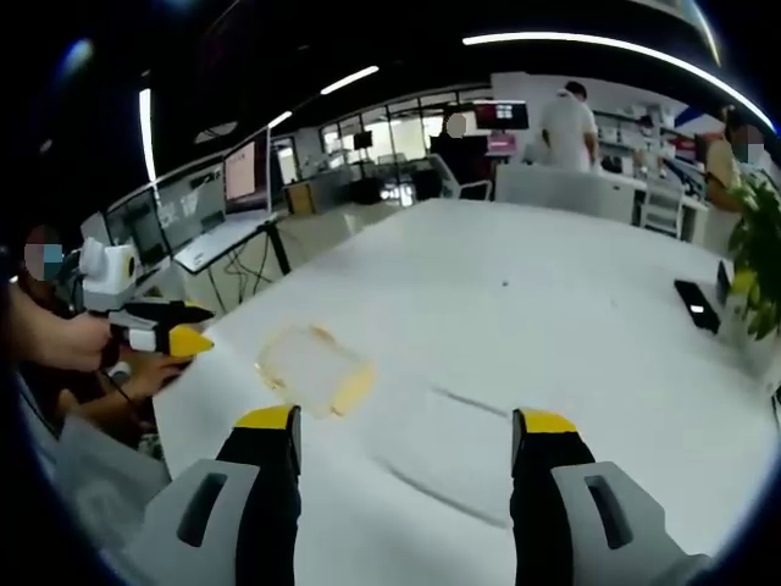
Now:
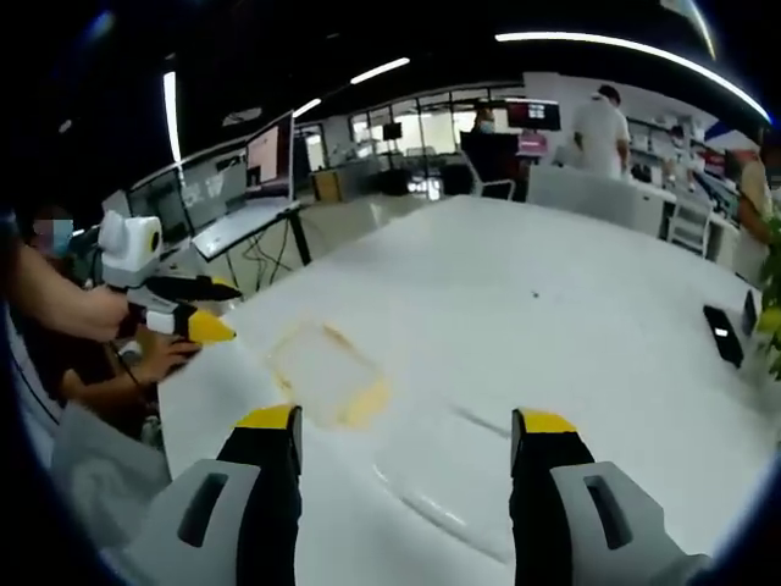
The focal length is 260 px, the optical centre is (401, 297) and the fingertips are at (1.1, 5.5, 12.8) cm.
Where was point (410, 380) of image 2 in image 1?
[394, 368]
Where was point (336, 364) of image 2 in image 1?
[324, 360]
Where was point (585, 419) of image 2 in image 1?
[566, 399]
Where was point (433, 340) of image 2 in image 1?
[414, 331]
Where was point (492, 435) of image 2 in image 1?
[476, 410]
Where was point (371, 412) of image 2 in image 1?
[360, 400]
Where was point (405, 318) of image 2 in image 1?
[386, 314]
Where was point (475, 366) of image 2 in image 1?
[455, 353]
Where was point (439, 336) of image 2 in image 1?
[419, 328]
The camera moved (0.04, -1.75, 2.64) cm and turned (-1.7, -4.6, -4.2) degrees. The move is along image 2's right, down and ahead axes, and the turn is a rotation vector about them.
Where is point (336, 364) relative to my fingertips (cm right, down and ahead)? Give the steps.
Same point in image 1: (324, 360)
Lens distortion: small
Without the rotation = (324, 360) rotated by (1.7, 4.6, 4.2) degrees = (343, 346)
Disparity in y = 346 - 364 = -18 px
Pixels from centre = 346 - 297 = 49 px
Depth = (focal length * move down - pixels from centre * move ahead) / disparity = (260 * (-1.75) - 49 * 2.64) / (-18) = (-455 - 129.36) / (-18) = -584.36 / (-18) = 32.5 cm
Right of the camera ≈ -8.6 cm
Down from the camera ≈ 8.8 cm
Offset = (right, down, depth) - fingertips = (-8.6, 8.8, 32.5) - (1.1, 5.5, 12.8) = (-9.7, 3.3, 19.7) cm
Would the fingertips close on that exact spot? no
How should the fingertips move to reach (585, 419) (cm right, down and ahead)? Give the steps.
Same point in image 1: (566, 399)
Lens distortion: too large to triangulate
Depth by eye ≈ 20.1 cm
Right of the camera ≈ 19.4 cm
Down from the camera ≈ 13.0 cm
Offset = (right, down, depth) - fingertips = (19.4, 13.0, 20.1) - (1.1, 5.5, 12.8) = (18.3, 7.5, 7.3) cm
Would the fingertips close on that exact spot? no
